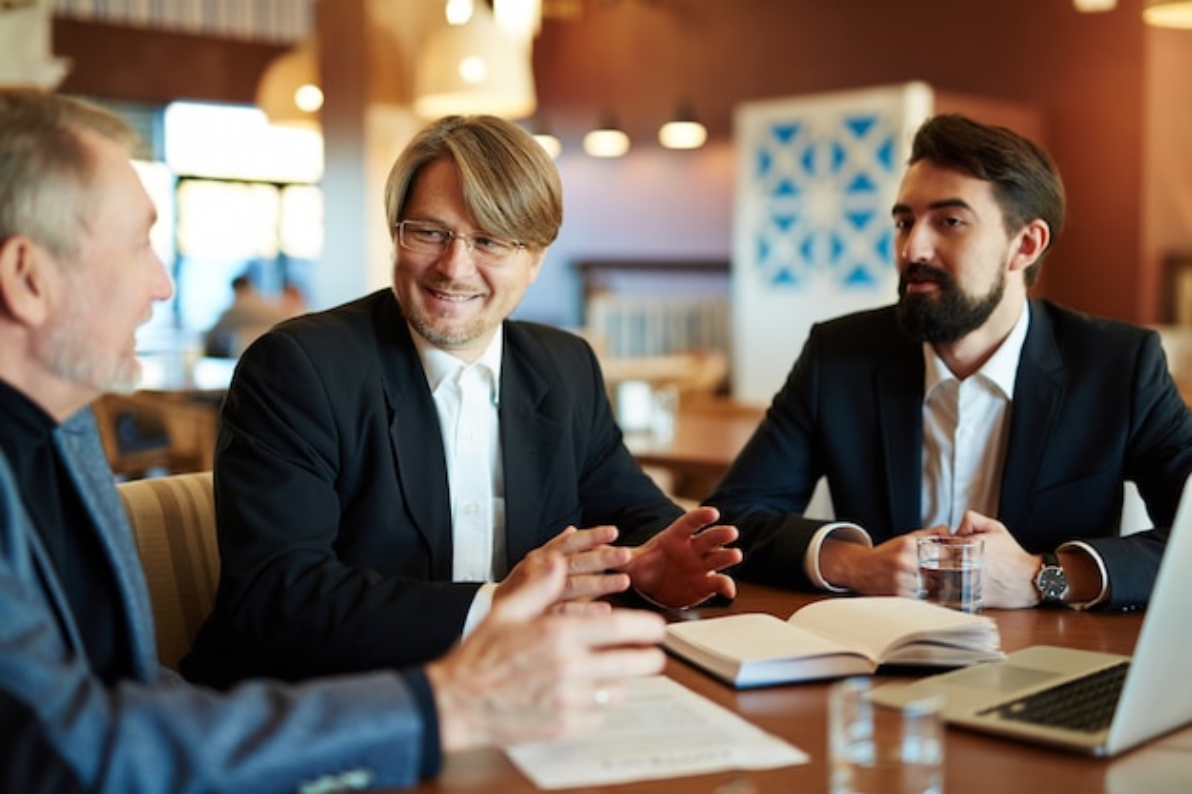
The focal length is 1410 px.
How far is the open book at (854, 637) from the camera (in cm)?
163.7
